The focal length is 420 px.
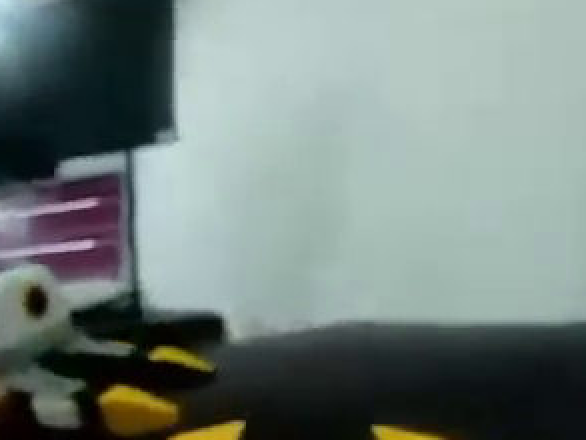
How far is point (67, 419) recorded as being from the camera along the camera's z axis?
21.0 centimetres

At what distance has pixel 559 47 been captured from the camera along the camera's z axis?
506mm

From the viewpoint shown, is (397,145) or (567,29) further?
(397,145)

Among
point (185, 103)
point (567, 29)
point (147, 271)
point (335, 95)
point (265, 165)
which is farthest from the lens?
point (147, 271)

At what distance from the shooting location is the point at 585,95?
482 millimetres

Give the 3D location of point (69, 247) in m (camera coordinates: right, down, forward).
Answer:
(-0.444, 0.050, 0.755)

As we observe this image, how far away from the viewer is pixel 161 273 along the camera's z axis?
2.00 meters

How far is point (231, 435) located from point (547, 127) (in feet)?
2.05

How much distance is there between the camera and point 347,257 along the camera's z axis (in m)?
0.93

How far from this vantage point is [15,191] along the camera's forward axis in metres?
0.79

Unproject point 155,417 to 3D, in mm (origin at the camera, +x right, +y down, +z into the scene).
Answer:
(-77, 108, 207)

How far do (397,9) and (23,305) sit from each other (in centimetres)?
82.2

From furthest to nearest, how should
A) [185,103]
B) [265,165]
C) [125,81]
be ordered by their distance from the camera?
[185,103], [265,165], [125,81]

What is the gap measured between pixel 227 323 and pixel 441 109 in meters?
1.02

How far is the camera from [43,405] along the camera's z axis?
20.8 cm

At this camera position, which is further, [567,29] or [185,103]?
[185,103]

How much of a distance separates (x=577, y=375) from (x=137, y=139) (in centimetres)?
74.9

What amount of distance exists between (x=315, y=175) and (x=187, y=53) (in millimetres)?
1086

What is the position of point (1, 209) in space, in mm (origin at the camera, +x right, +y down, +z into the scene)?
(-645, -30, 774)

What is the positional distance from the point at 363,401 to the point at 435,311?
445 mm

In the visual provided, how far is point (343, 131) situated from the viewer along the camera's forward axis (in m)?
0.93

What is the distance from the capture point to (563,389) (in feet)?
0.85

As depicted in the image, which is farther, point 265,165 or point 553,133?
point 265,165
